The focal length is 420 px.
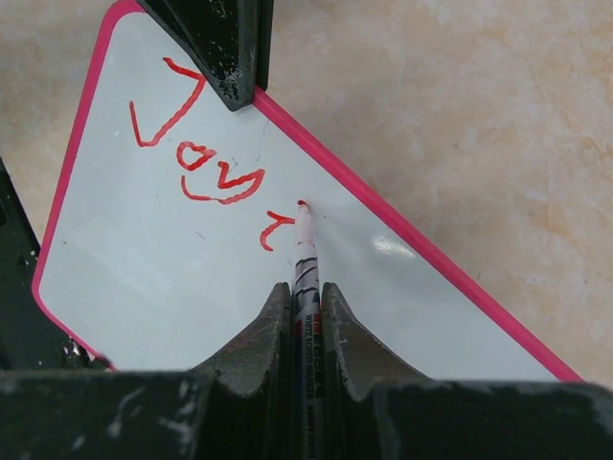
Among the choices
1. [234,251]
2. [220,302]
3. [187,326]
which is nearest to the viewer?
[234,251]

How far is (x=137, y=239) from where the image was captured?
24.9 cm

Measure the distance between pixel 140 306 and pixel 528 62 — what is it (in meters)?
0.426

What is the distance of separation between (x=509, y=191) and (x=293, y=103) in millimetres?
229

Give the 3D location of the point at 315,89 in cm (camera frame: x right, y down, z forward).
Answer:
(0.9, -13.7, 40.4)

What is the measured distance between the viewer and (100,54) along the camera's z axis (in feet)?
0.649

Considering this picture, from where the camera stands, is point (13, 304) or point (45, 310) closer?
point (45, 310)

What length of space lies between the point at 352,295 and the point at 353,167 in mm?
215

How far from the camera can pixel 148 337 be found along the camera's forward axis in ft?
0.969

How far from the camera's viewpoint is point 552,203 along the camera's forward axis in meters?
0.403

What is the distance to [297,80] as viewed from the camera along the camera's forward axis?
404mm

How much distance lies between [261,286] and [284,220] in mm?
47

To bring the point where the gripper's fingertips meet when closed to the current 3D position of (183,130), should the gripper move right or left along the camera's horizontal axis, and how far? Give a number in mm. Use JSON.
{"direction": "left", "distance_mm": 61}

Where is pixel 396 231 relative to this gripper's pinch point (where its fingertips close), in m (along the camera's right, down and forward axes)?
(0.037, -0.021, 0.028)

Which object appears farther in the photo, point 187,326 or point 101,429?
point 187,326

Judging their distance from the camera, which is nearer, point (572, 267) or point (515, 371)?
point (515, 371)

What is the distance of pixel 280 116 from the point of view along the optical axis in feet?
0.579

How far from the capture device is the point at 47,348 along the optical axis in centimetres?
37.5

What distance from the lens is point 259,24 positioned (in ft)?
0.528

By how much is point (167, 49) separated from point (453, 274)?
6.23 inches

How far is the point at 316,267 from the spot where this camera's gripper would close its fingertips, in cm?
0.9

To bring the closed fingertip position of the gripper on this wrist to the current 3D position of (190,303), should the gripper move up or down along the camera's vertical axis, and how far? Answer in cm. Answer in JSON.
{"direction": "down", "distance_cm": 2.4}

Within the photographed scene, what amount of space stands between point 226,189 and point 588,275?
379mm

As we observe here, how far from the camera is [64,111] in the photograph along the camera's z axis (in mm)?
395

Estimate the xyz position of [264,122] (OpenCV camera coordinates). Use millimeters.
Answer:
(-18, -47, 180)

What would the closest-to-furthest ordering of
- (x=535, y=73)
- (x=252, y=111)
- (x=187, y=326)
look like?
(x=252, y=111) < (x=187, y=326) < (x=535, y=73)

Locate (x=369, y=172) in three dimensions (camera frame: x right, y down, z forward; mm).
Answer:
(61, -56, 399)
